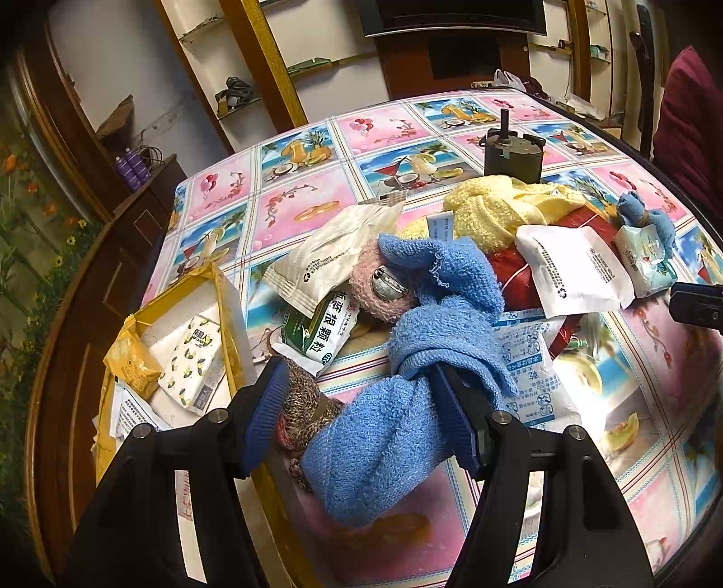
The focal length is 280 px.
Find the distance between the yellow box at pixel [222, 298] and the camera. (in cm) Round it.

19

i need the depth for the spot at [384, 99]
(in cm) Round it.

128

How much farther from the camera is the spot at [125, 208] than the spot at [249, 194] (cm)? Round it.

51

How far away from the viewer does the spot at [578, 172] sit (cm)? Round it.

24

